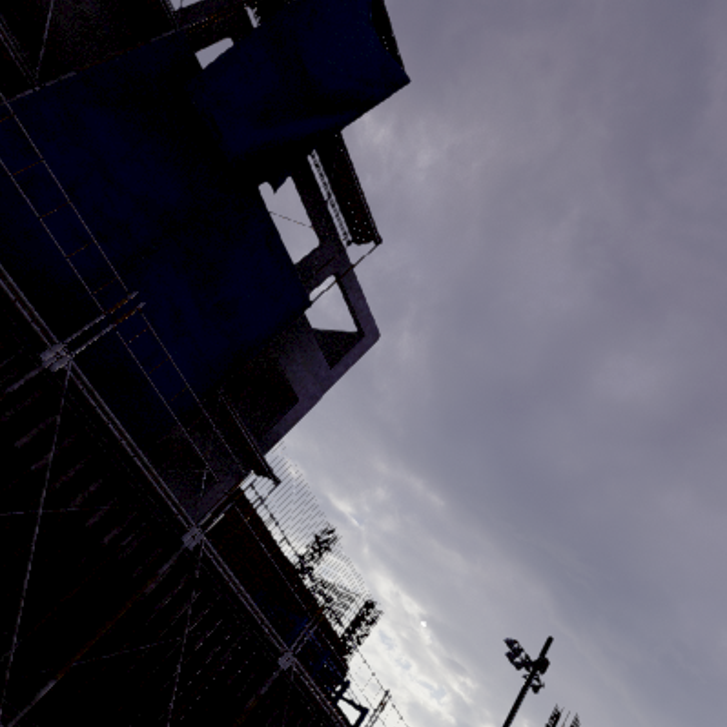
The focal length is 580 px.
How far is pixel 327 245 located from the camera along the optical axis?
2083 centimetres

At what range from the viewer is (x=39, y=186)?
1215 centimetres

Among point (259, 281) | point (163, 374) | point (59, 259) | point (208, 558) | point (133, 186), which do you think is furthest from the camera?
point (259, 281)

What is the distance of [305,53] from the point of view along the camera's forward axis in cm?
1672

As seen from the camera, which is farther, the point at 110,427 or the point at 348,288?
the point at 348,288

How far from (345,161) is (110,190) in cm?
837

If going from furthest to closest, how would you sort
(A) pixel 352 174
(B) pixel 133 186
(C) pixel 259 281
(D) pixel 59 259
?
(A) pixel 352 174, (C) pixel 259 281, (B) pixel 133 186, (D) pixel 59 259

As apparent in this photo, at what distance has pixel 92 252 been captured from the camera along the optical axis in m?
13.1

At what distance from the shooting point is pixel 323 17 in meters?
17.2

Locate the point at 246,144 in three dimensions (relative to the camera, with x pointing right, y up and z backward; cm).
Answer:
(-313, 577, -1534)

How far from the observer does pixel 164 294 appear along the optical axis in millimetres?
14476

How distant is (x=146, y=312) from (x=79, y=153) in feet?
12.5

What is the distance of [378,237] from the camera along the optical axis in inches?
799

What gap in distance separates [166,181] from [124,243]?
75.9 inches

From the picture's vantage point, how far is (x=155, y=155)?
13997 millimetres

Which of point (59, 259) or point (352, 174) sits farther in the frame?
point (352, 174)

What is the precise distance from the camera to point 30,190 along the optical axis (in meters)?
12.0

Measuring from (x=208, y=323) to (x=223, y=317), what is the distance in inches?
18.9

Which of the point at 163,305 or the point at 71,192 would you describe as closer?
the point at 71,192

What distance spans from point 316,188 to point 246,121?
5.14 metres

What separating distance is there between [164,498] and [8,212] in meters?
7.07

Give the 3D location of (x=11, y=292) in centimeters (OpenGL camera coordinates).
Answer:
(-505, 103, -807)

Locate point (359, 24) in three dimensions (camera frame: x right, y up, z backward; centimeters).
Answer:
(-19, 1046, -1830)
